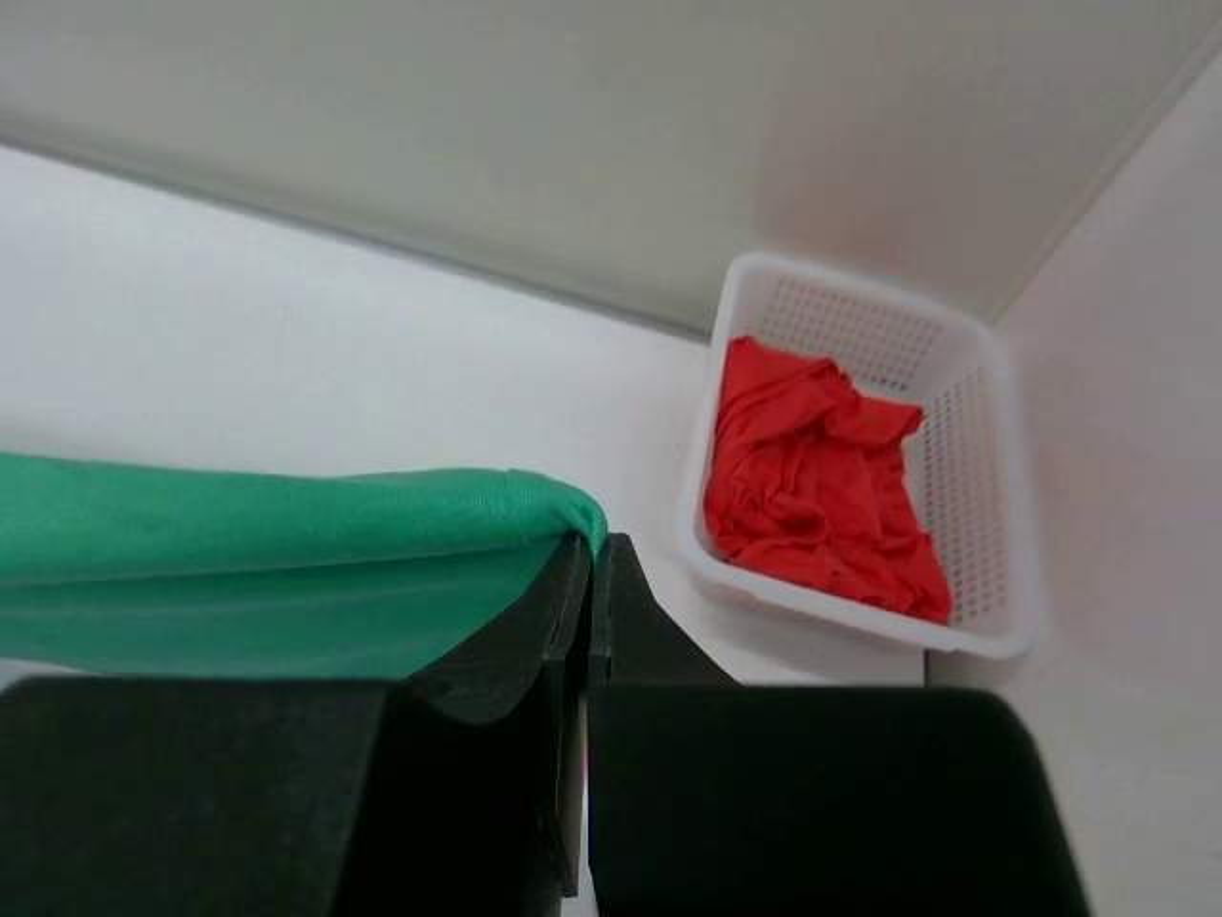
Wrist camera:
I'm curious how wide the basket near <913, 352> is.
Approx. 10.5 in
